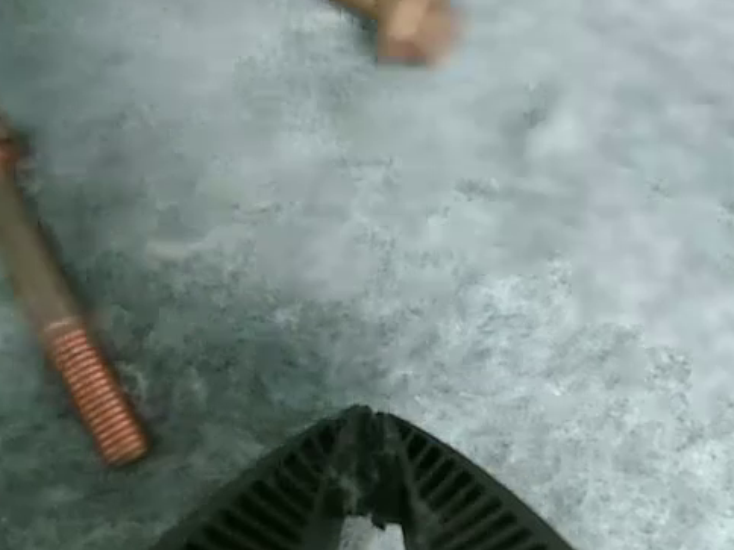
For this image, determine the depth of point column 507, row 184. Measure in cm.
14.2 centimetres
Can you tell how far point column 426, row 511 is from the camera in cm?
9.9 centimetres
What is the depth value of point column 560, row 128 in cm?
14.4 centimetres
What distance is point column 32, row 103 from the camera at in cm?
14.8 centimetres
